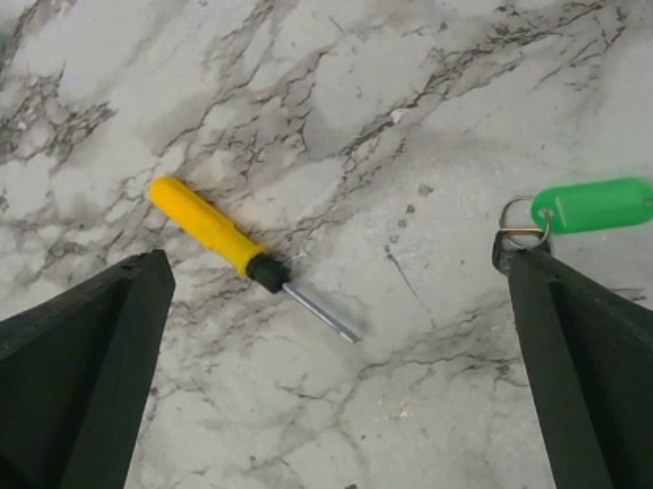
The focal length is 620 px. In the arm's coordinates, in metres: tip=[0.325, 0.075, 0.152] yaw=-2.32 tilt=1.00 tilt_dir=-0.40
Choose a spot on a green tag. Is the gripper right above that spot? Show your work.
Green tag: pixel (620, 202)
Spot straight below the gripper: (496, 242)
Offset right in the image ≈ 0.052 m
Offset up in the image ≈ 0.017 m
Image right, in the arm's axes = (cos(yaw), sin(yaw)) = (cos(-2.32), sin(-2.32)) = (-0.681, -0.732)
Image up, in the arm's axes = (-sin(yaw), cos(yaw)) = (0.732, -0.681)
Move = offset right × image right + offset up × image up = 0.052 × (-0.681, -0.732) + 0.017 × (0.732, -0.681) = (-0.023, -0.050) m
Goal = tip + move = (0.325, 0.075) + (-0.023, -0.050) = (0.302, 0.025) m
Length of the move = √((-0.023)² + (-0.050)²) = 0.055 m
Lined up (within 0.02 m)? 0.055 ≥ 0.02, so no
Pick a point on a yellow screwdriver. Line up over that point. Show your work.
Yellow screwdriver: pixel (172, 197)
Spot straight below the gripper: (496, 242)
Offset right in the image ≈ -0.173 m
Offset up in the image ≈ 0.023 m
Image right, in the arm's axes = (cos(yaw), sin(yaw)) = (cos(-2.32), sin(-2.32)) = (-0.681, -0.732)
Image up, in the arm's axes = (-sin(yaw), cos(yaw)) = (0.732, -0.681)
Move = offset right × image right + offset up × image up = -0.173 × (-0.681, -0.732) + 0.023 × (0.732, -0.681) = (0.135, 0.111) m
Goal = tip + move = (0.325, 0.075) + (0.135, 0.111) = (0.460, 0.186) m
Length of the move = √(0.135² + 0.111²) = 0.175 m
Lined up to begin with (within 0.02 m)? 0.175 ≥ 0.02, so no
